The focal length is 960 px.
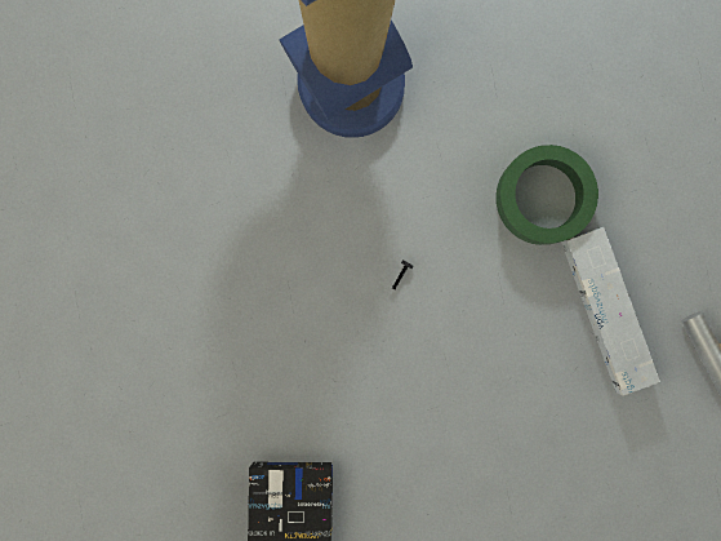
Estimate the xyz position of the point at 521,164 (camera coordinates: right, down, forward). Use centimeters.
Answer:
(17.7, -11.6, 104.2)

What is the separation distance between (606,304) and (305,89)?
410 millimetres

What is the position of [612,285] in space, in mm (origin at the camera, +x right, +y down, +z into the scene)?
(279, 17, 1046)

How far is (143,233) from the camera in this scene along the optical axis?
43.39 inches

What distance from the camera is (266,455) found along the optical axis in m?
1.092

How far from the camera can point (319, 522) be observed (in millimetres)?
1053

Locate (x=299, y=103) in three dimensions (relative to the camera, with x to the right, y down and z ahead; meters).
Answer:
(-0.069, -0.191, 1.100)

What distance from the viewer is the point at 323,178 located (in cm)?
109.7

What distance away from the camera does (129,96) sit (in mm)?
1106

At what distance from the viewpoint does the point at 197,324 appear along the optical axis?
3.602 ft

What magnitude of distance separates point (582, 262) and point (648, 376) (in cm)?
14.5

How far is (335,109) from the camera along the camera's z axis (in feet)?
3.076

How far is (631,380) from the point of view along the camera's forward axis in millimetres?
1043

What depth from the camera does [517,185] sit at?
108.9cm
